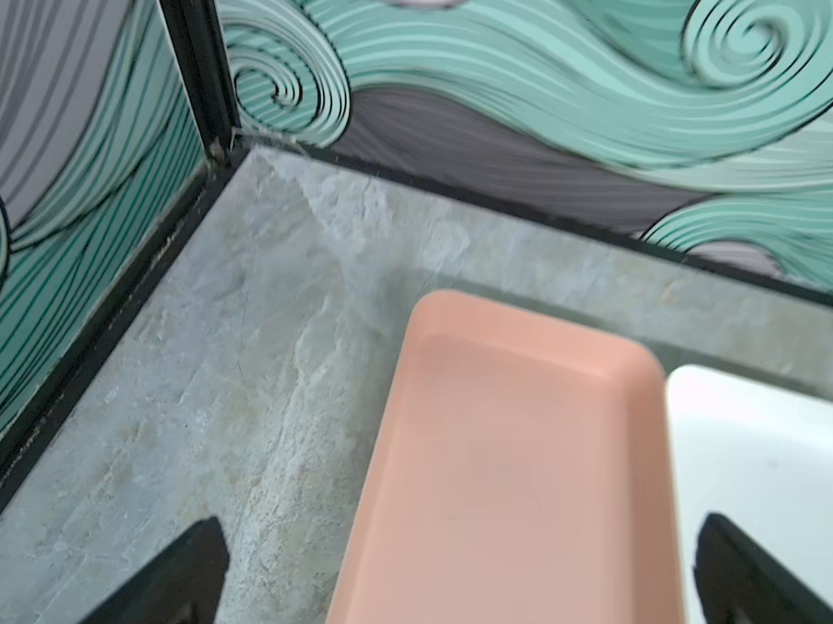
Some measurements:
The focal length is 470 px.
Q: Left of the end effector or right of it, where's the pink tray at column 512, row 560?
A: right
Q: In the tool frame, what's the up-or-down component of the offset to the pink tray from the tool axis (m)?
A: down: 0.192 meters
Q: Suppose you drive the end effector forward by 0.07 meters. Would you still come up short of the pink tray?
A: yep
